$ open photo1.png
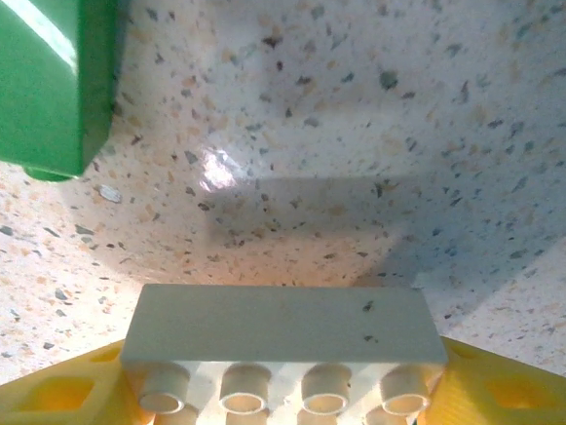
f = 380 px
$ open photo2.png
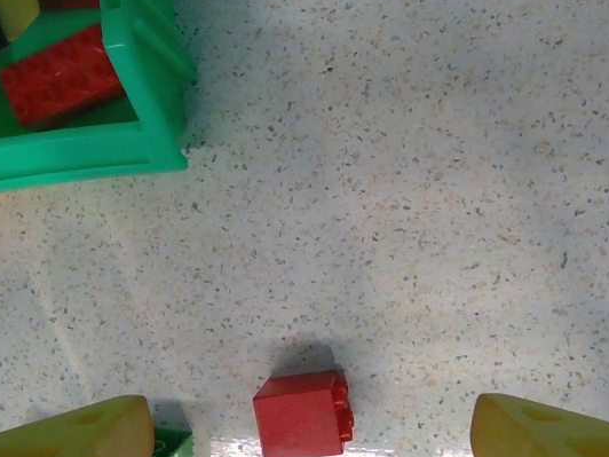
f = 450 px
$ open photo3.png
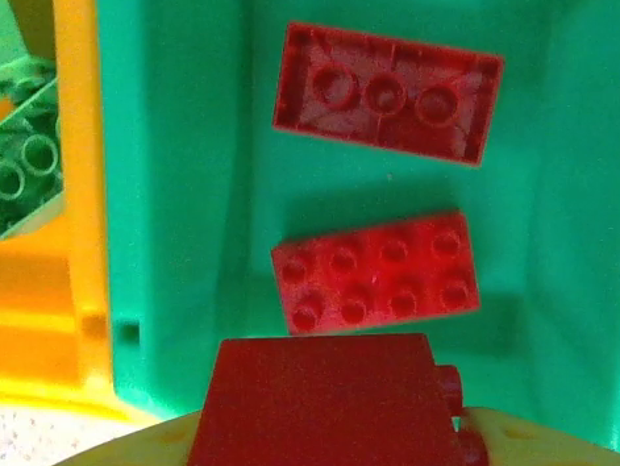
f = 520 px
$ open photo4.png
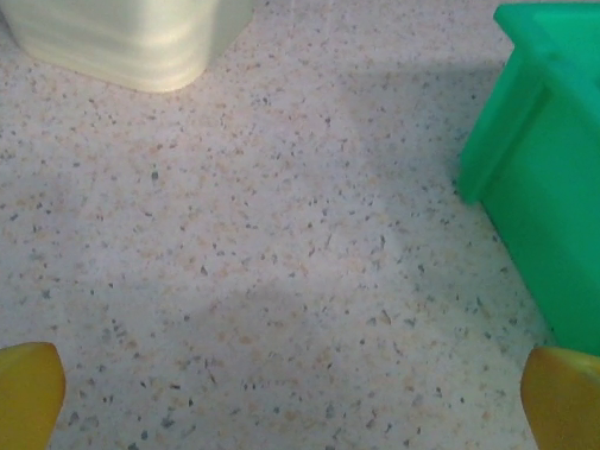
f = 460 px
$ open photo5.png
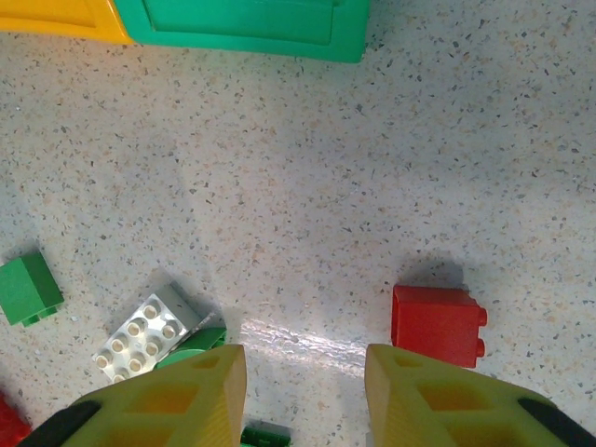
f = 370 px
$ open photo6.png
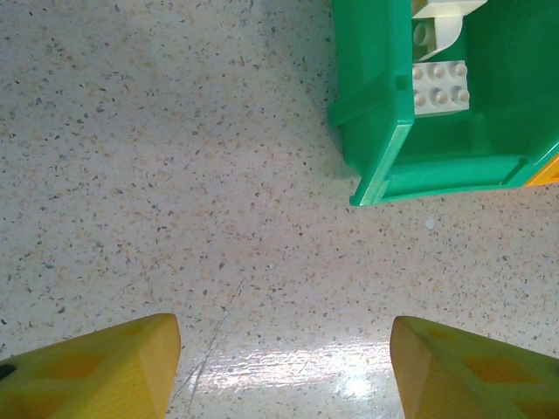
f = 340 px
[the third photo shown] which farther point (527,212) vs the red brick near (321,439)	Point (527,212).
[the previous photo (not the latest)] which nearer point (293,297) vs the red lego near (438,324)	The red lego near (438,324).
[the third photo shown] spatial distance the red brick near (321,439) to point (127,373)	3 inches.
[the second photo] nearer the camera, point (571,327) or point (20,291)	Point (571,327).
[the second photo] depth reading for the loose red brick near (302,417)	8 inches.
